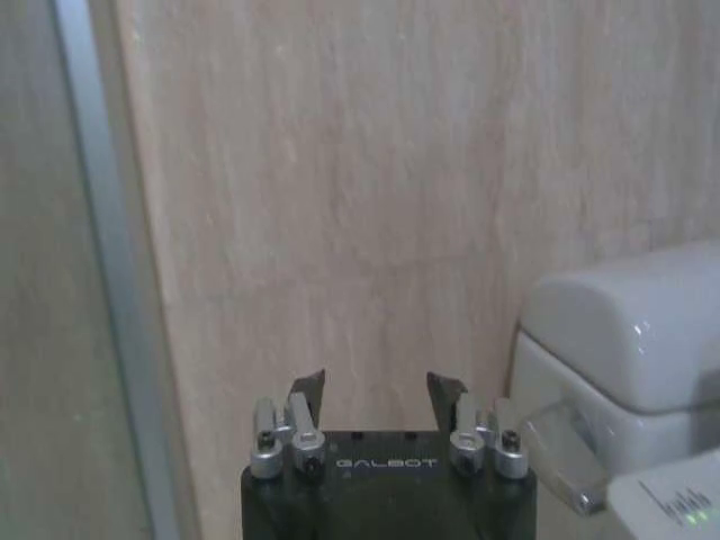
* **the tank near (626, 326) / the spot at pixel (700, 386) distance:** 6.1cm
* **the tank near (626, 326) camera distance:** 27.9cm
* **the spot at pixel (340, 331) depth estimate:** 40.1cm
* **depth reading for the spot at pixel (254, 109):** 36.9cm
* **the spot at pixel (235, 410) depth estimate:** 39.7cm
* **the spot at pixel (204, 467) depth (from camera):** 40.1cm
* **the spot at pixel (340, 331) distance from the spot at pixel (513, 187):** 23.1cm
